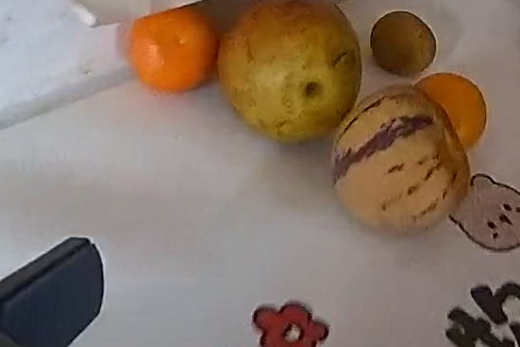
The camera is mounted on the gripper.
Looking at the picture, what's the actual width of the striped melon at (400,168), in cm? 4.2 cm
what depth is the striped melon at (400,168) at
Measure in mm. 209 mm
